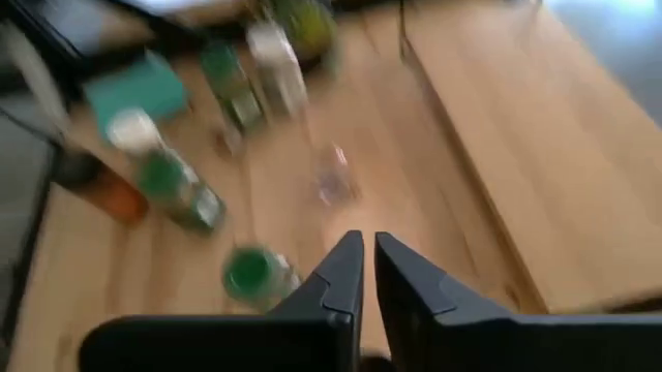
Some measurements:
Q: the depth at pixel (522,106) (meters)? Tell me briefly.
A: 0.375 m, roughly.
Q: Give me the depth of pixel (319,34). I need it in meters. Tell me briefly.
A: 0.451 m from the camera.
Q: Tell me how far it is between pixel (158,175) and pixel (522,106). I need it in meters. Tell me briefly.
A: Estimated: 0.389 m.
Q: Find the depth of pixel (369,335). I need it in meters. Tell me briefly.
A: Maybe 0.320 m.
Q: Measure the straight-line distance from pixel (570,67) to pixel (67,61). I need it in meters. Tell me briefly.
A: Close to 0.720 m.
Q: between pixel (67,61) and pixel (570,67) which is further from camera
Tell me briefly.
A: Pixel (67,61) is the more distant one.
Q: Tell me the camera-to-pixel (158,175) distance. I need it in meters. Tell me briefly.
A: Close to 0.310 m.
